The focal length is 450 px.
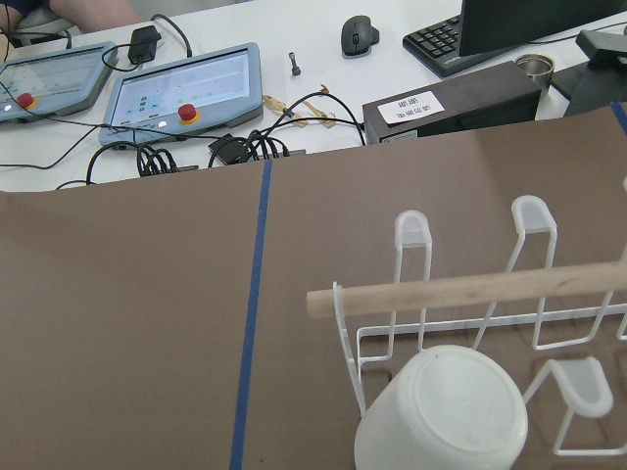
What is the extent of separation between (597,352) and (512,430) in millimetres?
213

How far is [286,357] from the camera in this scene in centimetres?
39.6

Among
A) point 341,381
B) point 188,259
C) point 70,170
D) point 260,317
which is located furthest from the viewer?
point 70,170

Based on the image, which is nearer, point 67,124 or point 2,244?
point 2,244

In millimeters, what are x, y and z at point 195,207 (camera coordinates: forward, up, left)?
(533, 31, 140)

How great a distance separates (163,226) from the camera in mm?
524

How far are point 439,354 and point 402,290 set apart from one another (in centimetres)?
3.5

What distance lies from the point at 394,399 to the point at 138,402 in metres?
0.275

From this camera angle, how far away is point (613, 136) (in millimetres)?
481

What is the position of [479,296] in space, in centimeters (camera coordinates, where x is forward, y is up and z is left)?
(21.5, -3.0, -7.8)

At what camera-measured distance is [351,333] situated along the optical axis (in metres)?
0.399

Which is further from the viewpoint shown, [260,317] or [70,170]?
[70,170]

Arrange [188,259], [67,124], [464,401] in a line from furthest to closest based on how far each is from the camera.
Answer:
1. [67,124]
2. [188,259]
3. [464,401]

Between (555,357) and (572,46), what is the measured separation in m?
0.617

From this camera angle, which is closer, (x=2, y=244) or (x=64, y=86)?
(x=2, y=244)

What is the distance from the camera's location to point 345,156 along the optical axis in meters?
0.539

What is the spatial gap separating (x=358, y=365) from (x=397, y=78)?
1.871ft

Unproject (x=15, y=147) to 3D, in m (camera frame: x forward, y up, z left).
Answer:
(0.879, 0.168, 0.583)

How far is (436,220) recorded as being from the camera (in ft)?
1.500

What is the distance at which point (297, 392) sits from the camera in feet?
1.230

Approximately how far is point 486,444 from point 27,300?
1.611 feet

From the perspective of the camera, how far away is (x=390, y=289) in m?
0.220

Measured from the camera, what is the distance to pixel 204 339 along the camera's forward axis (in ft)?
1.385
